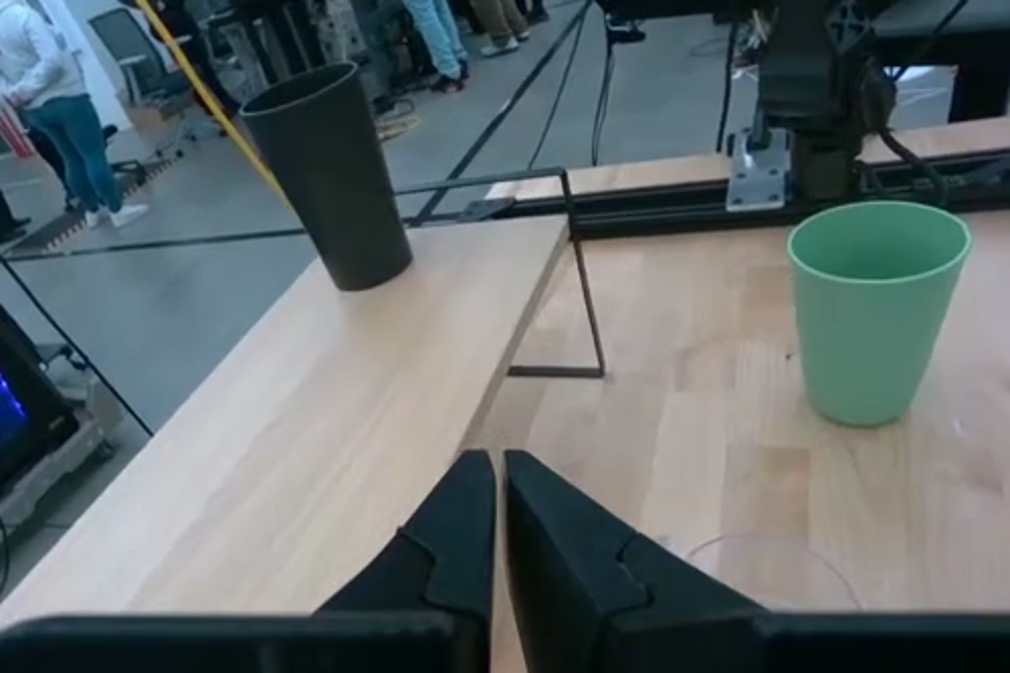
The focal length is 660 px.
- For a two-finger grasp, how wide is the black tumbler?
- 65 millimetres
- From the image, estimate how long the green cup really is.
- 135 millimetres
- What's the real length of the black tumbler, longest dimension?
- 142 millimetres
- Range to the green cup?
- 392 millimetres
